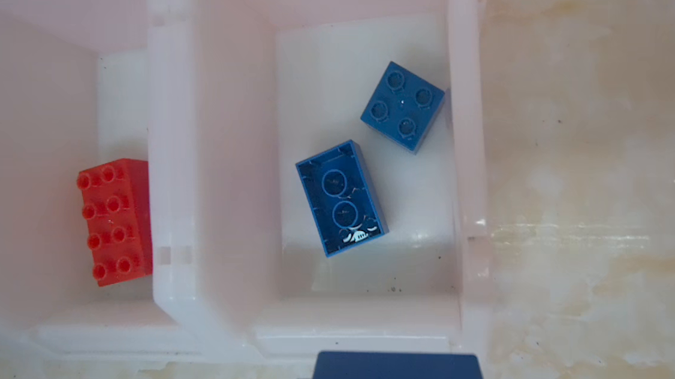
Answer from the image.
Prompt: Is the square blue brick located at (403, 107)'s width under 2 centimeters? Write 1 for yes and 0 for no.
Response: 0

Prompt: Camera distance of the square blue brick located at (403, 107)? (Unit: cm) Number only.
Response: 20.2

